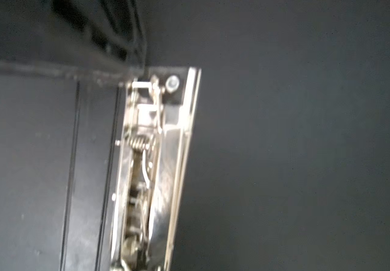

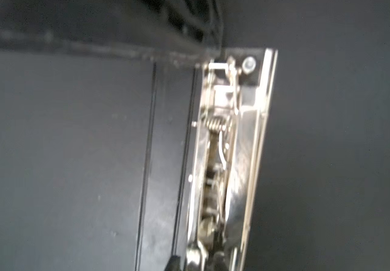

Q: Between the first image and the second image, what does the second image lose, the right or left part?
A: right
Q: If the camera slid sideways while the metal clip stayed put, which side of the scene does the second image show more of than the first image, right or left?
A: left
